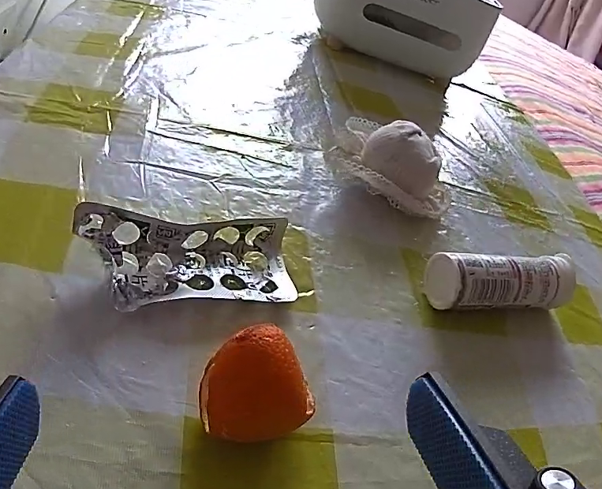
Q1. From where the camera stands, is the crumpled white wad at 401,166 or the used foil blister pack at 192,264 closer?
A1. The closer one is the used foil blister pack.

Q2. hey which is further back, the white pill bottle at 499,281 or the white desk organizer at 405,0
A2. The white desk organizer, by depth.

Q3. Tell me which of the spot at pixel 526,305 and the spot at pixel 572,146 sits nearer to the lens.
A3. That would be the spot at pixel 526,305.

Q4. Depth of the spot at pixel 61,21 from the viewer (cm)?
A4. Maybe 37.1 centimeters.

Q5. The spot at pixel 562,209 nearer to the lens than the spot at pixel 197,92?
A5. nope

